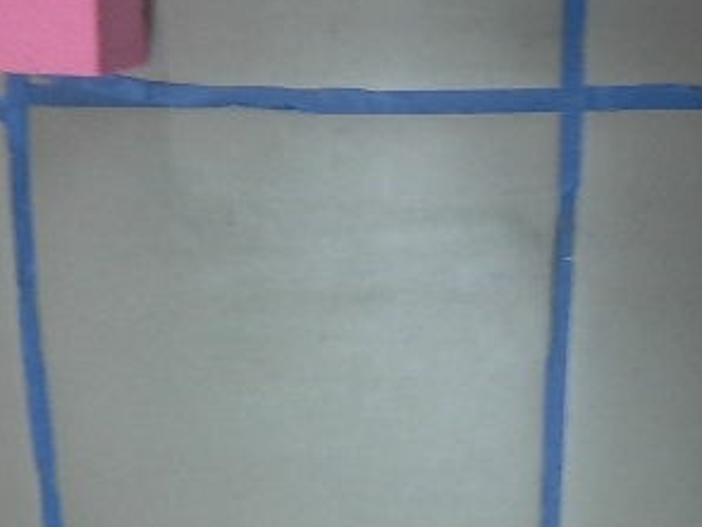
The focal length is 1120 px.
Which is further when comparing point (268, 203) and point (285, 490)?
point (285, 490)

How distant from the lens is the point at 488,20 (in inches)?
18.21

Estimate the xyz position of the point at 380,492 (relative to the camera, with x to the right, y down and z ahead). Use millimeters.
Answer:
(14, 109, 528)

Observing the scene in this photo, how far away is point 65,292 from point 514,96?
219 millimetres

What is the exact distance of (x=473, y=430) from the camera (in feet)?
1.683

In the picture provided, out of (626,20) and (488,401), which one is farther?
(488,401)

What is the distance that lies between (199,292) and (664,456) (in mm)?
226

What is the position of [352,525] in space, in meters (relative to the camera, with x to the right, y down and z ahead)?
(0.000, 0.126, 0.535)

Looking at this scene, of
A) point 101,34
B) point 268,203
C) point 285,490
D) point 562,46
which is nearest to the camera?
point 101,34

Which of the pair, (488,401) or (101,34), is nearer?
(101,34)

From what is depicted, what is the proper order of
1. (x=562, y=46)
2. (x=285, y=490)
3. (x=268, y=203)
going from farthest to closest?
1. (x=285, y=490)
2. (x=268, y=203)
3. (x=562, y=46)

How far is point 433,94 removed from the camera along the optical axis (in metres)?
0.474

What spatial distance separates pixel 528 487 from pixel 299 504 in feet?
0.361

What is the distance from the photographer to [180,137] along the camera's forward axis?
1.622 feet

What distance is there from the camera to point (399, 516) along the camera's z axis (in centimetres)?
53.0

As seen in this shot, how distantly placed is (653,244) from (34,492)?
1.034ft

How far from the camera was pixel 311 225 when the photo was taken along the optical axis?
49.7 cm

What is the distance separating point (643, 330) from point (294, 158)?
171 millimetres

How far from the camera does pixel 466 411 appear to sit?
1.676ft

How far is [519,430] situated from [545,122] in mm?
143

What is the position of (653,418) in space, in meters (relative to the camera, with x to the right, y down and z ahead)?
(0.139, 0.071, 0.499)

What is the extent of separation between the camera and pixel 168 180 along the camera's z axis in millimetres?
501

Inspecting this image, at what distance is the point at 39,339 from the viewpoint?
530mm
